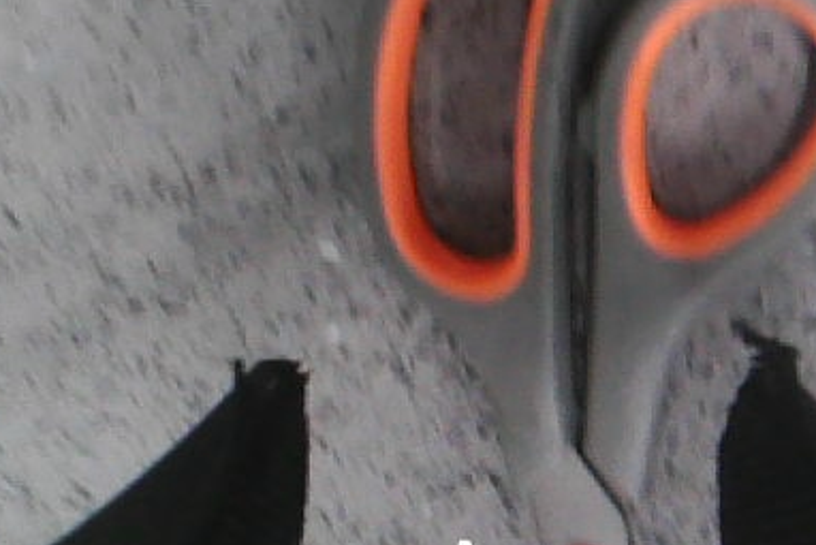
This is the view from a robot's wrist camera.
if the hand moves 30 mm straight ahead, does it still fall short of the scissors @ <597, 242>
Yes
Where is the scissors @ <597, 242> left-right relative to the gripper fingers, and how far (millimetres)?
14 mm right.
